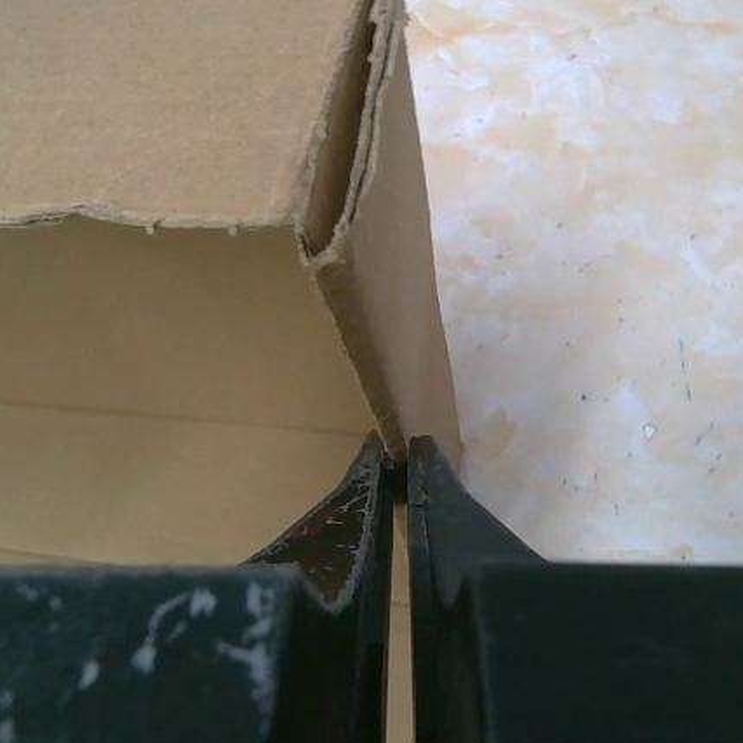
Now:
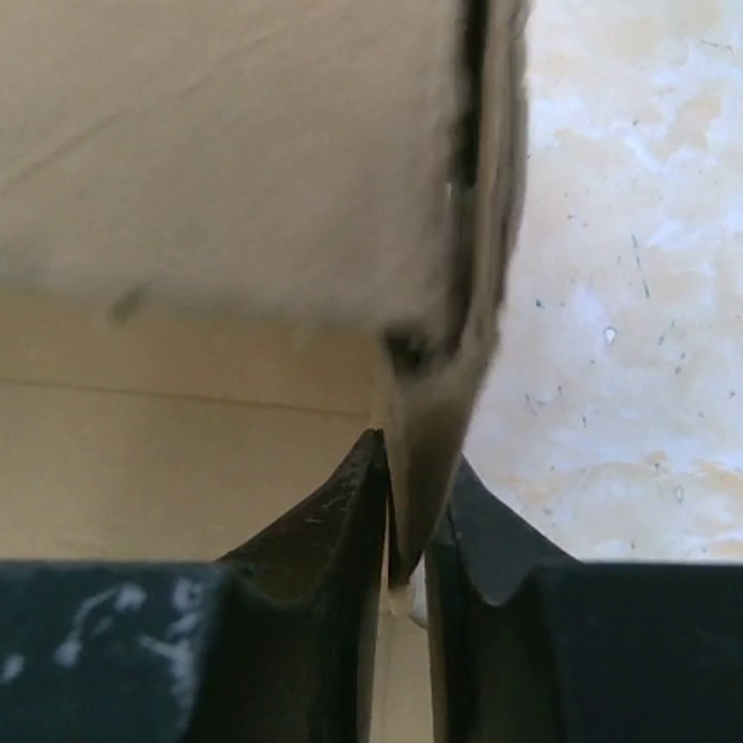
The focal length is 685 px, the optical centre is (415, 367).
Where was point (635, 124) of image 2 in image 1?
[692, 238]
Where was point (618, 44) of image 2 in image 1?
[683, 164]
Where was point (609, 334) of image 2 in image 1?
[648, 431]
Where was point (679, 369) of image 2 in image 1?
[713, 469]
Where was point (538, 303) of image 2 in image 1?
[583, 397]
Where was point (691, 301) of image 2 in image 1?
[732, 406]
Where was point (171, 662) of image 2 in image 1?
on the gripper
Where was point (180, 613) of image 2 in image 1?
on the gripper
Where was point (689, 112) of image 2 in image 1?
out of view
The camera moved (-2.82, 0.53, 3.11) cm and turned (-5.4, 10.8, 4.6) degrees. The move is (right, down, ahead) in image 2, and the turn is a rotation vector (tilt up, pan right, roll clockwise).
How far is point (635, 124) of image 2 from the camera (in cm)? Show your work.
Same point in image 1: (692, 238)
Lens distortion: small
With the camera's turn undone = (692, 238) rotated by (5.4, -10.8, -4.6) degrees = (542, 162)
Shift in x = 542 - 635 = -93 px
Pixels from centre = 542 - 415 = 127 px
Depth = (focal length · move right - pixels from centre · move ahead) / shift = (685 · (-2.82) - 127 · 3.11) / (-93) = (-1931.7 - 394.97) / (-93) = -2326.67 / (-93) = 25.0 cm
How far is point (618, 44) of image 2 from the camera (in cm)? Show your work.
Same point in image 1: (683, 164)
Lens distortion: small
With the camera's turn undone = (683, 164) rotated by (5.4, -10.8, -4.6) degrees = (530, 88)
Shift in x = 530 - 618 = -88 px
Pixels from centre = 530 - 415 = 115 px
Depth = (focal length · move right - pixels from centre · move ahead) / shift = (685 · (-2.82) - 115 · 3.11) / (-88) = (-1931.7 - 357.65) / (-88) = -2289.35 / (-88) = 26.0 cm
